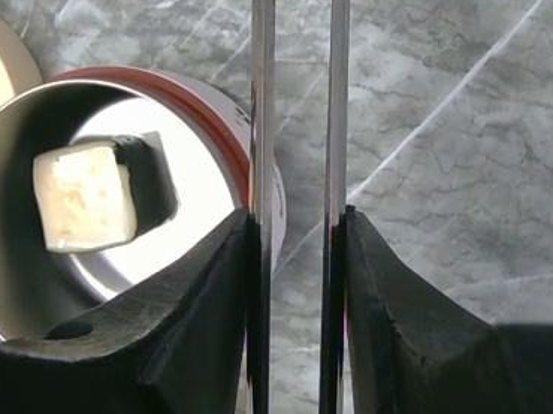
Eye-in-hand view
> How much is the width of the food near x=102, y=190?
around 5.1 cm
> Tell me how far into the scene the food near x=102, y=190 sits, measured from the camera.
around 22.6 cm
